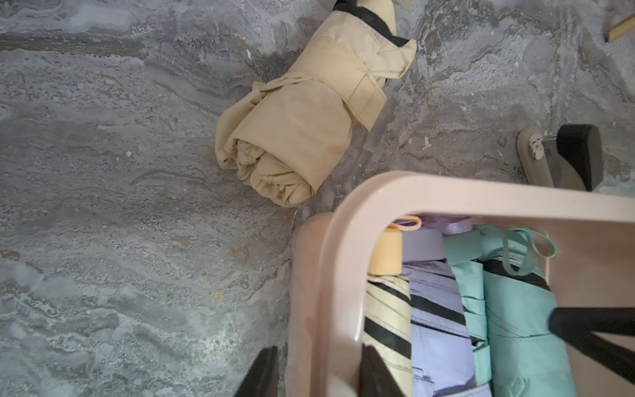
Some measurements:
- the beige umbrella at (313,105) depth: 17.3 cm.
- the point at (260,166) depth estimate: 16.4 cm.
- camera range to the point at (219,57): 20.4 cm.
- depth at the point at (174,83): 19.4 cm.
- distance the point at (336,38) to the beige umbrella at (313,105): 4.8 cm.
